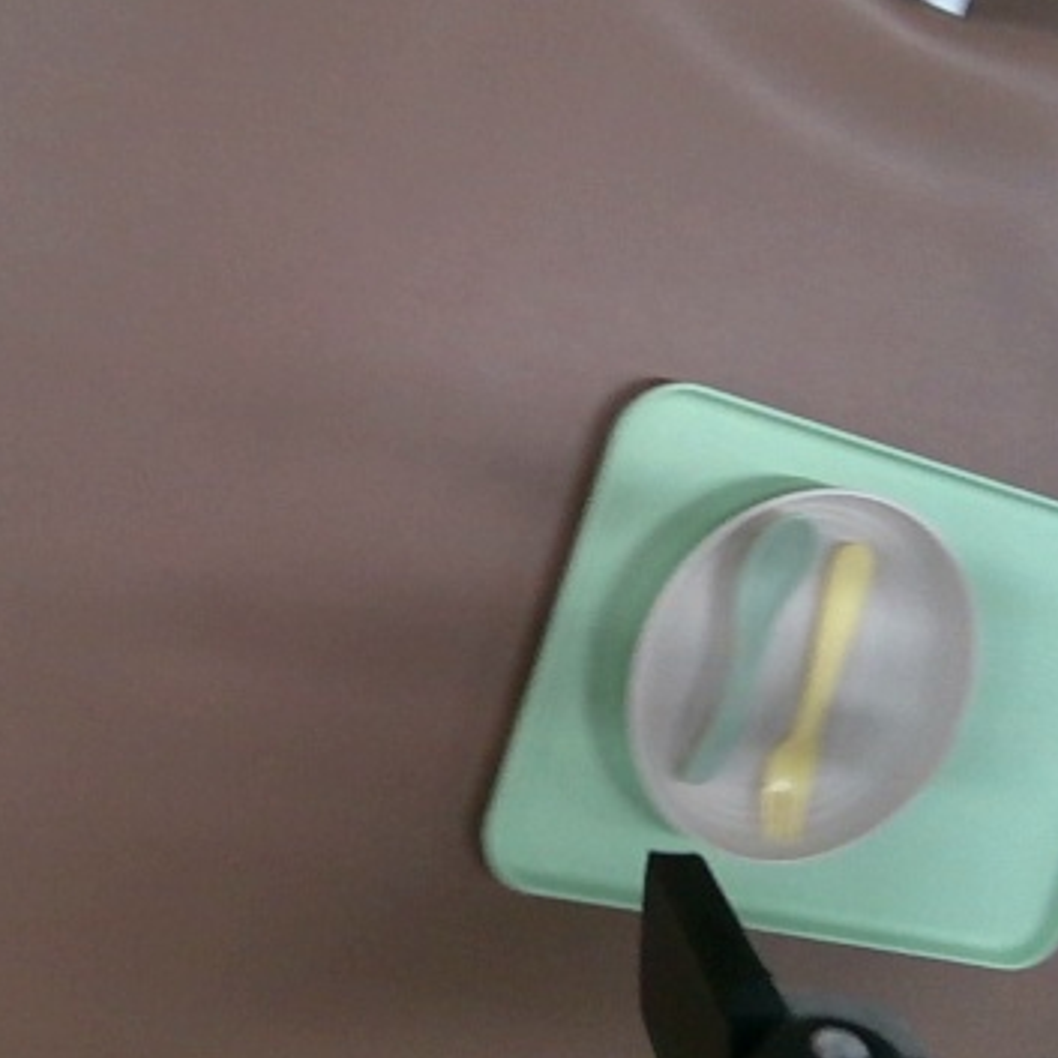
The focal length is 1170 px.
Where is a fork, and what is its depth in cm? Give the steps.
Position in the image: (849, 567)
Edge pixels: (773, 841), (853, 543)
Size in the image = √((853 − 773)² + (841 − 543)²) = 309 px
Actual size ≈ 15.9 cm
Depth = focal length × actual size / size in the image = 1170 × 15.9 / 309 = 60.2 cm
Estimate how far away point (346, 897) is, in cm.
56.6
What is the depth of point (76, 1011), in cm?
54.1
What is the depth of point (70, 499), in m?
0.502
